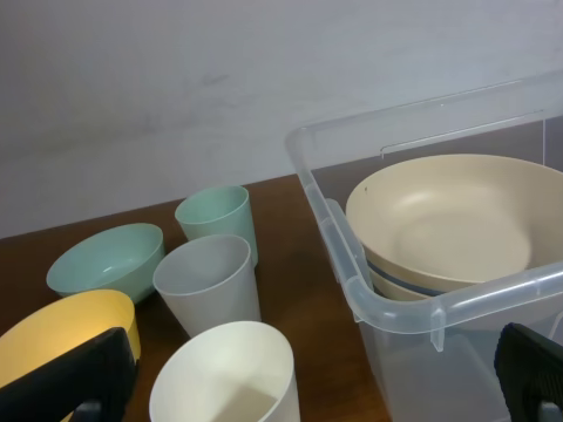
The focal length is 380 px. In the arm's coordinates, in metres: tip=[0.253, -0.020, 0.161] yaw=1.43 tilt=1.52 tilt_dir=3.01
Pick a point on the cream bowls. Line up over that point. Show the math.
Cream bowls: at (472, 217)
Where the gripper would land: below the image
Offset right in the image: about 0.135 m
Offset up in the image: about 0.273 m
Image right, in the arm's axes = (cos(yaw), sin(yaw)) = (cos(1.43), sin(1.43)) = (0.140, 0.990)
Image up, in the arm's axes = (-sin(yaw), cos(yaw)) = (-0.990, 0.140)
Move = offset right * image right + offset up * image up = 0.135 * (0.140, 0.990) + 0.273 * (-0.990, 0.140) = (-0.251, 0.172) m
Target = tip + move = (0.253, -0.020) + (-0.251, 0.172) = (0.002, 0.152) m
Length of the move = sqrt((-0.251)^2 + 0.172^2) = 0.304 m
Already lined up (within 0.02 m)? 0.304 >= 0.02, so no
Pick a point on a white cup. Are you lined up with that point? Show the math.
White cup: at (230, 375)
Where the gripper would land: below the image
Offset right in the image: about -0.080 m
Offset up in the image: about 0.099 m
Image right, in the arm's axes = (cos(yaw), sin(yaw)) = (cos(1.43), sin(1.43)) = (0.140, 0.990)
Image up, in the arm's axes = (-sin(yaw), cos(yaw)) = (-0.990, 0.140)
Move = offset right * image right + offset up * image up = -0.080 * (0.140, 0.990) + 0.099 * (-0.990, 0.140) = (-0.109, -0.065) m
Target = tip + move = (0.253, -0.020) + (-0.109, -0.065) = (0.144, -0.085) m
Length of the move = sqrt((-0.109)^2 + (-0.065)^2) = 0.127 m
Lined up (within 0.02 m)? 0.127 >= 0.02, so no
